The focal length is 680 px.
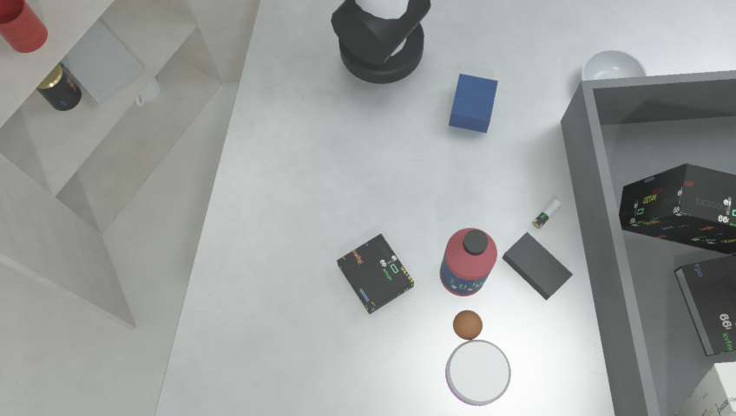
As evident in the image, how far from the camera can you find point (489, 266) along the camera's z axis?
868 millimetres

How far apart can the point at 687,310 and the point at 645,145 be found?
0.841 ft

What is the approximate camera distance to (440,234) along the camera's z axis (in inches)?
39.55

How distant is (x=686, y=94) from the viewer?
0.983 meters

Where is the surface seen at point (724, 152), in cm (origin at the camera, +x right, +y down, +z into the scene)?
(53.9, -8.3, 103.6)

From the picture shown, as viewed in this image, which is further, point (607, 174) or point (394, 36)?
point (394, 36)

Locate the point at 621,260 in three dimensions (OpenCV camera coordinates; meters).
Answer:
(0.318, 0.066, 0.861)

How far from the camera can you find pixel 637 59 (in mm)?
1067

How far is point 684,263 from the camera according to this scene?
0.978 metres

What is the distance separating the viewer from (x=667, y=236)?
2.985 feet

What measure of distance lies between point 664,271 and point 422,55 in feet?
1.615

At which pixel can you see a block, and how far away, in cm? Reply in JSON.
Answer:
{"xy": [536, 266], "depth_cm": 95.8}

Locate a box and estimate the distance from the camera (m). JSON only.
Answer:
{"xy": [375, 273], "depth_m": 0.957}

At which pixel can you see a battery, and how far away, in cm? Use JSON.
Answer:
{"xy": [547, 213], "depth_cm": 99.7}

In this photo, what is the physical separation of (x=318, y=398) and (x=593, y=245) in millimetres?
431

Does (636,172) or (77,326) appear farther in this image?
(77,326)

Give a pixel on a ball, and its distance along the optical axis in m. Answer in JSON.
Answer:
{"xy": [467, 325], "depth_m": 0.917}

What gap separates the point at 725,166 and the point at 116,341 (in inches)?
54.38

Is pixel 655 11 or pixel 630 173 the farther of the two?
pixel 655 11

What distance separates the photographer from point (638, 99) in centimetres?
98.5

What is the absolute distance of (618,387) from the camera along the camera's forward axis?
0.889m
